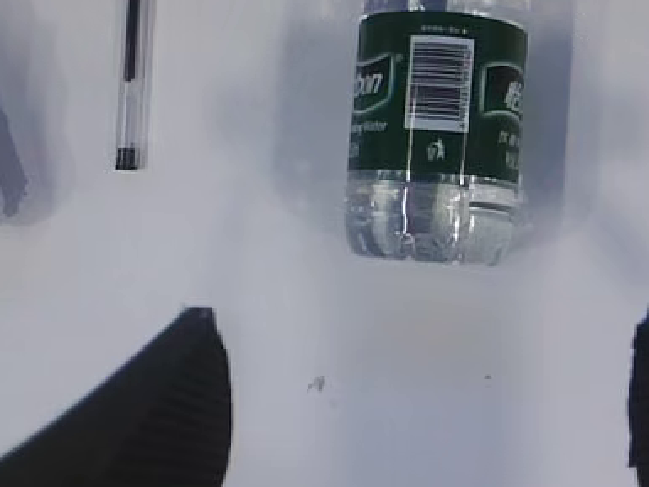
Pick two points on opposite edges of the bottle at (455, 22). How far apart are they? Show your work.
Actual size: about 5.5 cm
Edges: (363, 18), (523, 25)
Size in the image = sqrt((523 - 363)^2 + (25 - 18)^2) = 160 px
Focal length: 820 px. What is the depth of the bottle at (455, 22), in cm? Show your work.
Depth = focal length * actual size / size in the image = 820 * 5.5 / 160 = 28.2 cm
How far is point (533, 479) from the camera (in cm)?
30.6
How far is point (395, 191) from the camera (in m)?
0.27
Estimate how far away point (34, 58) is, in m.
0.35
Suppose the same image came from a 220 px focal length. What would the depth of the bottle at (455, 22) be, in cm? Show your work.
Depth = focal length * actual size / size in the image = 220 * 5.5 / 160 = 7.6 cm
